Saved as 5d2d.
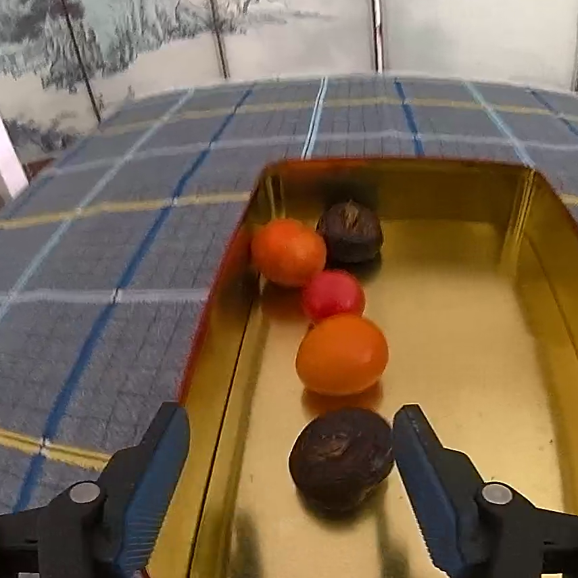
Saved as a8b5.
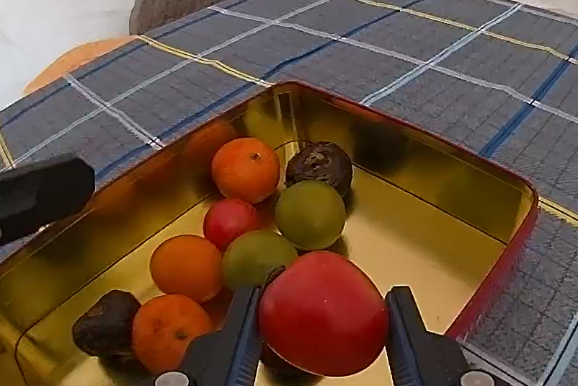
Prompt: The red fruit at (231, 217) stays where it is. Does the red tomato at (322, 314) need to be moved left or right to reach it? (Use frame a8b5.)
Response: left

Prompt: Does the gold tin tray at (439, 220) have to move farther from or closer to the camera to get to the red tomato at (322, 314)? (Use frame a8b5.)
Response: closer

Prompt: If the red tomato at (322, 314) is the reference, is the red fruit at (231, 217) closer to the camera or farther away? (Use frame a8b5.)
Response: farther

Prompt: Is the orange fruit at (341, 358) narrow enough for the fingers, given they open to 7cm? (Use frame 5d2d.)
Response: yep

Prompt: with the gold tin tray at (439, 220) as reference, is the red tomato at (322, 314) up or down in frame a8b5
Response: down

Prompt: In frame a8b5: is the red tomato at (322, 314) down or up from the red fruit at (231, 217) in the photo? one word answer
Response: down

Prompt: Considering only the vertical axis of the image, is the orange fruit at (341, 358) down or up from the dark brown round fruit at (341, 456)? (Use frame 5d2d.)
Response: up

